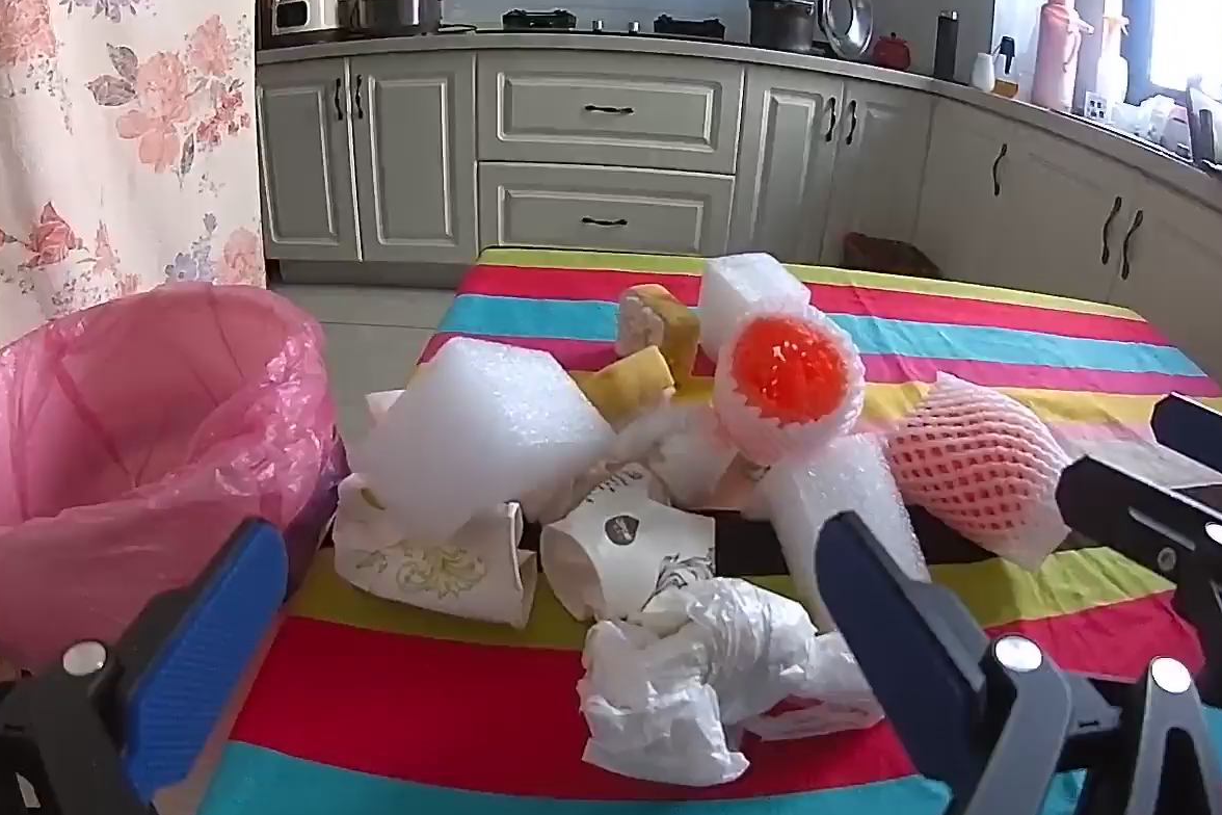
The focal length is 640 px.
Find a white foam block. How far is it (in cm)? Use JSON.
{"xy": [493, 425], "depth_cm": 21.4}
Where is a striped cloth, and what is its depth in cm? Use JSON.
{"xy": [400, 810], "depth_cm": 17.6}
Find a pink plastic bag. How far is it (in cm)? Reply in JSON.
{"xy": [95, 463], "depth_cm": 36.5}
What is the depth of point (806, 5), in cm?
153.4
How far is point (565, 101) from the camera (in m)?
1.702
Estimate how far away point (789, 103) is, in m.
1.631
